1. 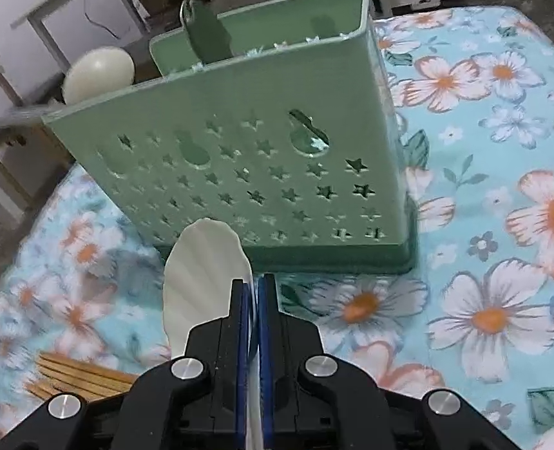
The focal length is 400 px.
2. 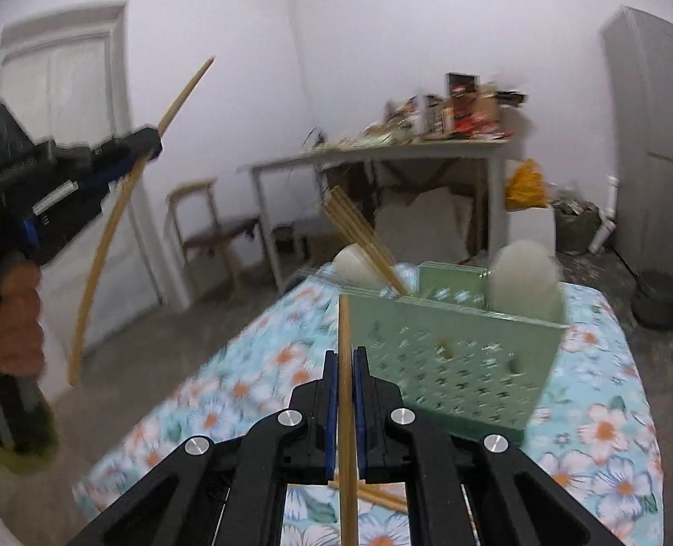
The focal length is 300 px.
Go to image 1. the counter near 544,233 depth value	181 mm
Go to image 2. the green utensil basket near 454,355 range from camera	215 mm
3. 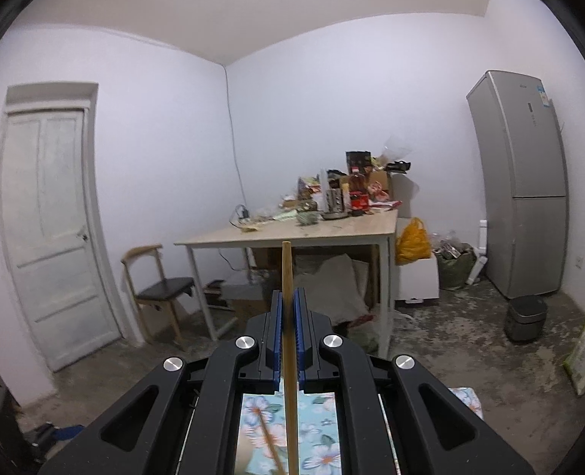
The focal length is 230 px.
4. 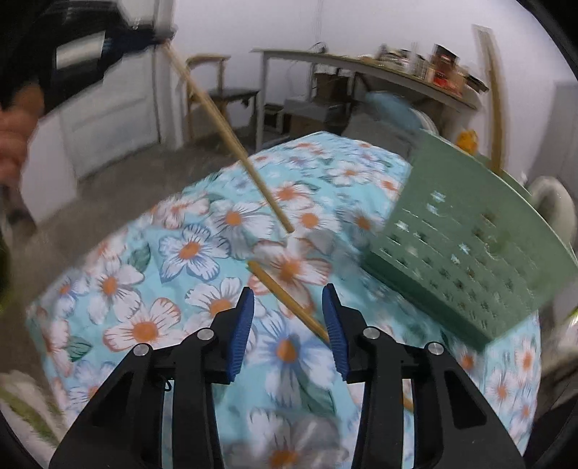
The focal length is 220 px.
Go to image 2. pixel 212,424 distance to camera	282 mm
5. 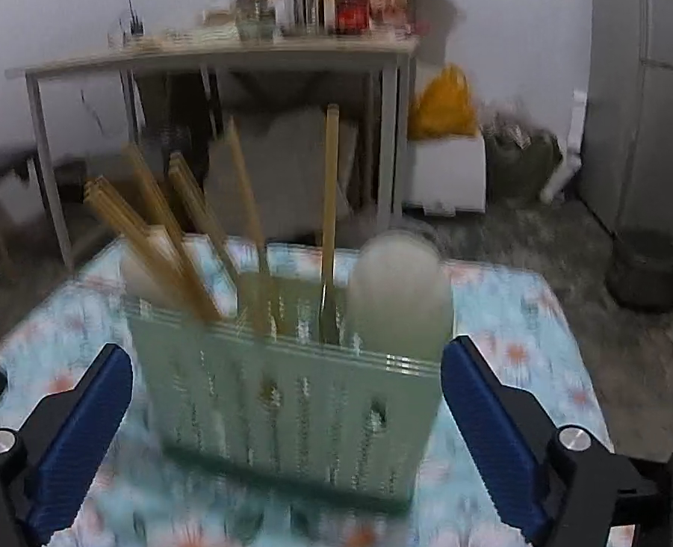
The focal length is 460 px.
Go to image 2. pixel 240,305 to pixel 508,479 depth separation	1605 mm
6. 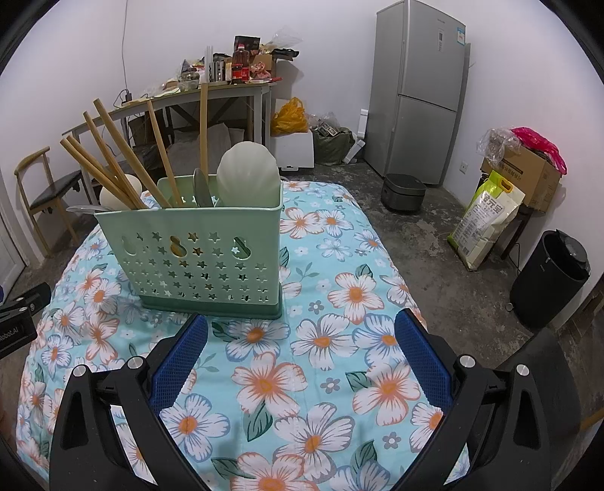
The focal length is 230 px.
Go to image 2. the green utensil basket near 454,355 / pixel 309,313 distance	289 mm
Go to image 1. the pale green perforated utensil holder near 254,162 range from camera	183 mm
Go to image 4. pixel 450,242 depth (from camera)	140 mm
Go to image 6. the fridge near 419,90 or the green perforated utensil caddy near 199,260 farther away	the fridge
